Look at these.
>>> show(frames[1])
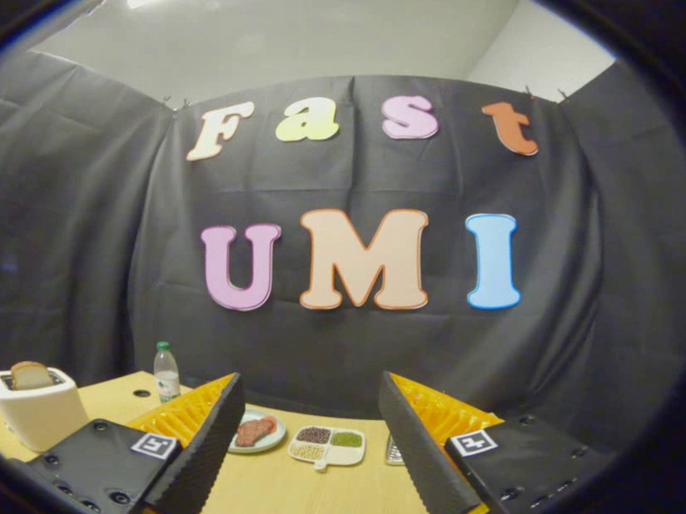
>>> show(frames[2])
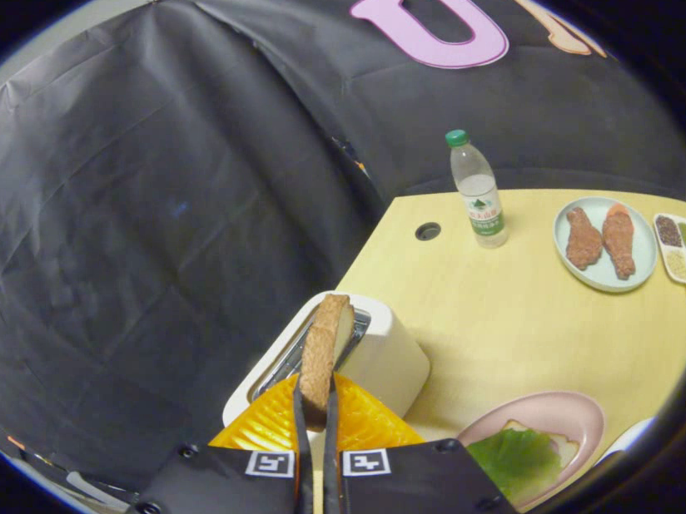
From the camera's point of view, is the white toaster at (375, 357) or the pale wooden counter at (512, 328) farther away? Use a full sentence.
Measured from the camera, the farther of the pale wooden counter at (512, 328) and the white toaster at (375, 357) is the pale wooden counter.
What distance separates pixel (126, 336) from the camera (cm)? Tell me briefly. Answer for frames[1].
From the lens, pixel (126, 336) is about 80.5 centimeters away.
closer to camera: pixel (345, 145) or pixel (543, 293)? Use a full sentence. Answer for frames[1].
From the camera's viewpoint, the closer of pixel (345, 145) and pixel (543, 293) is pixel (543, 293).
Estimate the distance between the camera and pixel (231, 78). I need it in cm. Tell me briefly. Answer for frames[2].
Pixel (231, 78) lies at roughly 55.5 centimeters from the camera.
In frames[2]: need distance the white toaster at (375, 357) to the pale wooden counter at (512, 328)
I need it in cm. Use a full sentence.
The vector from the white toaster at (375, 357) to the pale wooden counter at (512, 328) has a length of 22.5 centimeters.
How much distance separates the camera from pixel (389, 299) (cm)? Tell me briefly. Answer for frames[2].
Pixel (389, 299) lies at roughly 48.1 centimeters from the camera.
